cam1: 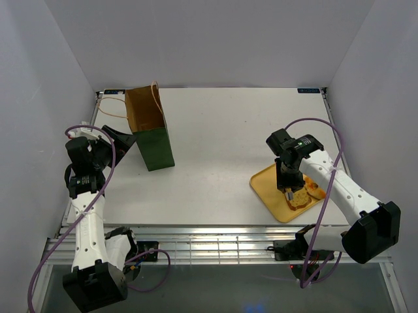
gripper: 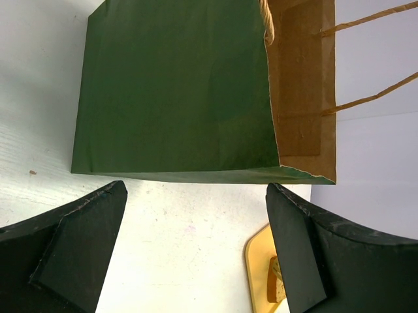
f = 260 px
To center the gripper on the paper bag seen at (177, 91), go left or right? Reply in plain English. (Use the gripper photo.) left
